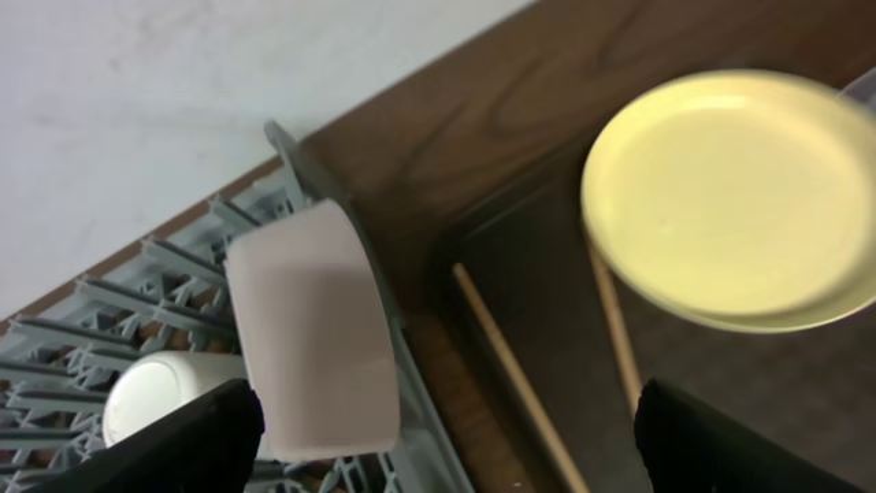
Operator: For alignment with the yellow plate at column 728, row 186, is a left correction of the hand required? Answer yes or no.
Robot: no
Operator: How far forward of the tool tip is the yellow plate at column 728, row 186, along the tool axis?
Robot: Something like 216 mm.
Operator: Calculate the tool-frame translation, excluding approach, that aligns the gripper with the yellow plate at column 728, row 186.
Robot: Move the gripper 195 mm to the right and 23 mm down.
